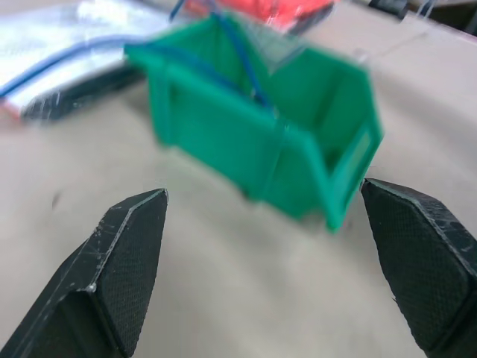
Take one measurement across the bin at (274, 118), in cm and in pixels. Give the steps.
Physical span ≈ 19.2 cm
Edge pixels: (125, 51), (370, 162)
Span in the image = √((370 - 125)² + (162 - 51)²) = 269 px
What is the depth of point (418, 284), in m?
0.07
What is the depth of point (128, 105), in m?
0.28
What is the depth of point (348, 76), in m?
0.23
